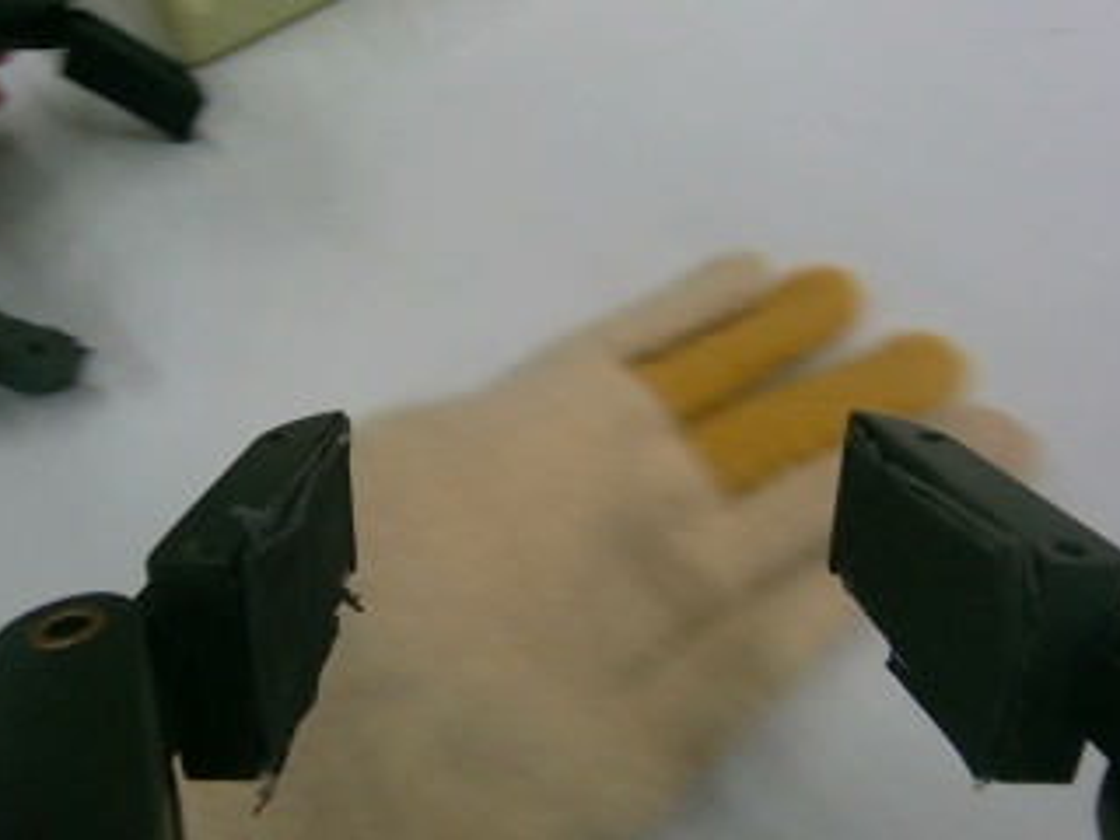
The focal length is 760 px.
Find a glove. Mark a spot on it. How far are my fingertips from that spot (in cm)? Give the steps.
Where the fingertips would meet: at (590, 463), depth: about 11.2 cm
Glove: at (607, 600), depth: about 15.7 cm
Forward = object depth - fingertip depth = 15.7 - 11.2 = 4.5 cm
Right of the fingertips: about 0.7 cm
Down from the fingertips: about 3.1 cm
Distance = sqrt(forward^2 + right^2 + down^2) = sqrt(4.5^2 + 0.7^2 + 3.1^2) = 5.5 cm
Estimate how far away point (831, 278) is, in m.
0.188
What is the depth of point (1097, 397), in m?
0.173
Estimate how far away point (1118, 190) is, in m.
0.202
